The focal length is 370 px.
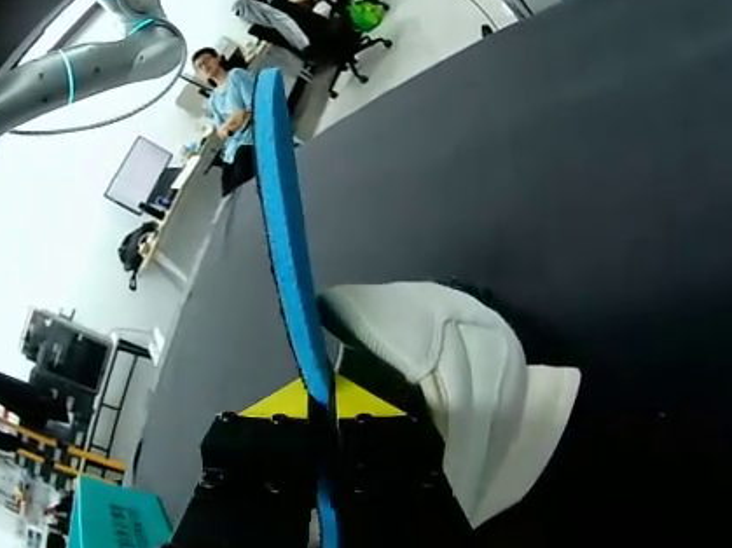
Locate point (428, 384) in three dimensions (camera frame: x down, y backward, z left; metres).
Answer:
(0.036, -0.115, -0.021)

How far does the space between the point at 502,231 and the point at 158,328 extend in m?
2.933

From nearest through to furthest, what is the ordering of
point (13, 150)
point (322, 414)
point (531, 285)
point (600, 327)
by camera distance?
point (322, 414), point (600, 327), point (531, 285), point (13, 150)

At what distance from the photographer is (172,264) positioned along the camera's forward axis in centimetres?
223.6

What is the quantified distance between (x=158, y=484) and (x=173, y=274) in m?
2.089

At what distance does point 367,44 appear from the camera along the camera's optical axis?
99.43 inches

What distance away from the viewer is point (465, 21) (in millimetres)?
1778

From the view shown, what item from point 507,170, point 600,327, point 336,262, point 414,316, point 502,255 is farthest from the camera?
point 336,262

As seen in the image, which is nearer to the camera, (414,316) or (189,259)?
(414,316)

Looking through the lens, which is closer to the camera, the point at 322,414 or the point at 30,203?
the point at 322,414

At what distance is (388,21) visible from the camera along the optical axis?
2737 mm

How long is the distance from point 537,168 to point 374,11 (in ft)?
11.381

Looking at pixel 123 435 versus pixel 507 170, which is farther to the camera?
pixel 123 435

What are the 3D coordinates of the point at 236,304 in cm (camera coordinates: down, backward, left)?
(4.8, -52.3, 19.0)

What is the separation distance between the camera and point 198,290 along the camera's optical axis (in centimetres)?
71.6

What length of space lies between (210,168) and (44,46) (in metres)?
1.961

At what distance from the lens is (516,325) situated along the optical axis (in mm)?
198

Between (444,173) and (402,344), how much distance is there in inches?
8.43

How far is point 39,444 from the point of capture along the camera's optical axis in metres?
1.521

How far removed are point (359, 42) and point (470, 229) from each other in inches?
120.14

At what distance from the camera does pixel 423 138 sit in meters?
0.339

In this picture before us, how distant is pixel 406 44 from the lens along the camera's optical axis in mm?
2264

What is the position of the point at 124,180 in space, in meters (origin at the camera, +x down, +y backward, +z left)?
(-0.716, -2.416, 1.909)
